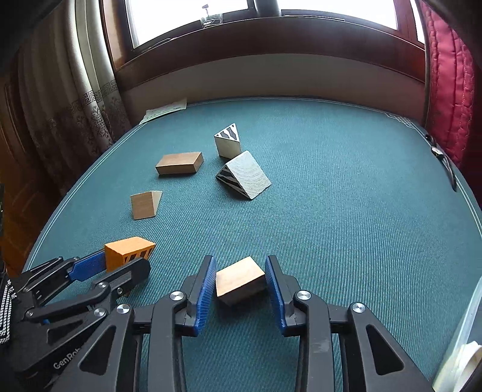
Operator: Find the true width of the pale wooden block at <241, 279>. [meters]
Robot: 0.032 m
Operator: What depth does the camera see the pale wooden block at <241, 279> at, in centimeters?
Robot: 11.0 cm
